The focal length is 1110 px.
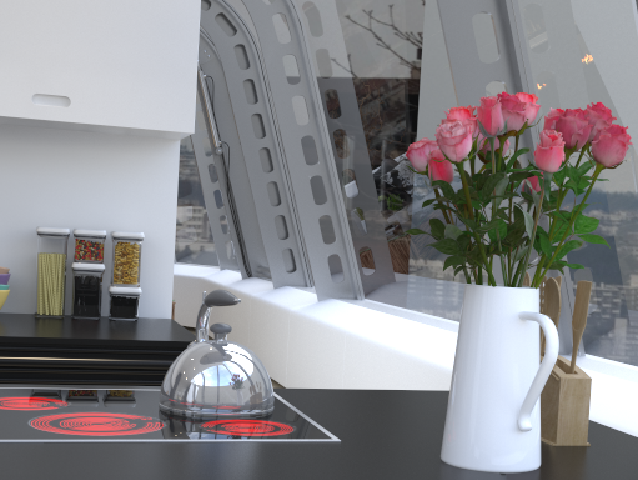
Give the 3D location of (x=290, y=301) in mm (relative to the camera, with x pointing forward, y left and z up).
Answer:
(8632, 219, -481)

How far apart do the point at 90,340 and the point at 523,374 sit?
191cm

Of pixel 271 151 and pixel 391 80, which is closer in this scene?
pixel 391 80

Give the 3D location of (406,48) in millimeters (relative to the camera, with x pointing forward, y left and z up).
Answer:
(6115, -482, 1048)

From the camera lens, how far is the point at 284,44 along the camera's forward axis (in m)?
8.13

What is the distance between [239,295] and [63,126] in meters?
6.34

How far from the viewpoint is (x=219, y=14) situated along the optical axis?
9.64 m

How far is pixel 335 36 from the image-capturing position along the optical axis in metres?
7.35

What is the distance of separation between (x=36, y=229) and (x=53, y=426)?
2132 mm

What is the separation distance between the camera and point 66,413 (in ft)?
6.62

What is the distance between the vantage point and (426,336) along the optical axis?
230 inches

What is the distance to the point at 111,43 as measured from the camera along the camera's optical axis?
12.4ft

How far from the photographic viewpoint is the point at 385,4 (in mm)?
6286

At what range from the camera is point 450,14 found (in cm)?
474

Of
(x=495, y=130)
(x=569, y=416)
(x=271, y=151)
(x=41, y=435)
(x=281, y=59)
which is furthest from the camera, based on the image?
(x=271, y=151)

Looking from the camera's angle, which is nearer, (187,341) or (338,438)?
(338,438)

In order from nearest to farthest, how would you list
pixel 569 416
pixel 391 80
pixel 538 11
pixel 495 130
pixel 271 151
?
pixel 495 130 < pixel 569 416 < pixel 538 11 < pixel 391 80 < pixel 271 151

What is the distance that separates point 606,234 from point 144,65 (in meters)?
1.91

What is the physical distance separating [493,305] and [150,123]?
234cm

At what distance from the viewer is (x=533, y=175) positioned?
69.8 inches

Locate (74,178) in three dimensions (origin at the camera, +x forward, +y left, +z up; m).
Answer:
(4.10, 0.88, 0.22)

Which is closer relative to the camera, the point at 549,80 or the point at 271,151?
the point at 549,80

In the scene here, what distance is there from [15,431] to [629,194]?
114 inches
